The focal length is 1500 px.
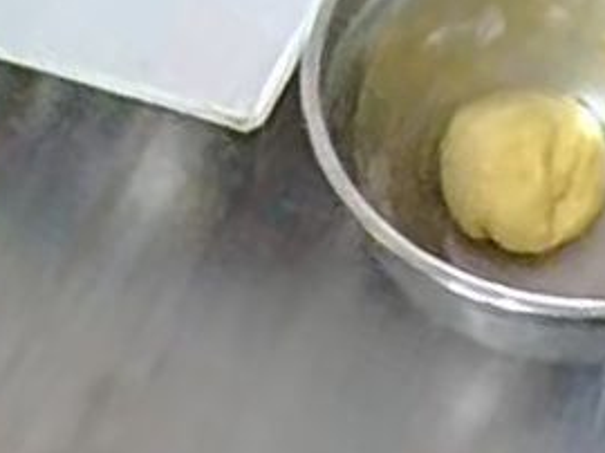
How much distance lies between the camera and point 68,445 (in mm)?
700

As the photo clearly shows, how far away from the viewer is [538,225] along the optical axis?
0.70 m

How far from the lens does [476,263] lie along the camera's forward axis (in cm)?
72.8

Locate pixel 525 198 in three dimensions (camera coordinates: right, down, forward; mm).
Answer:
(104, -13, 699)

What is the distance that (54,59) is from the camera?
0.70 metres

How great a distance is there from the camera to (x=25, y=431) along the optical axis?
2.325ft

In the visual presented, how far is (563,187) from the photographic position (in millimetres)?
714

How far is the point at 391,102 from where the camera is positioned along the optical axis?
740mm

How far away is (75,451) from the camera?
0.70m

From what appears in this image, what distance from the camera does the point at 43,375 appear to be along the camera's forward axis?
719 millimetres
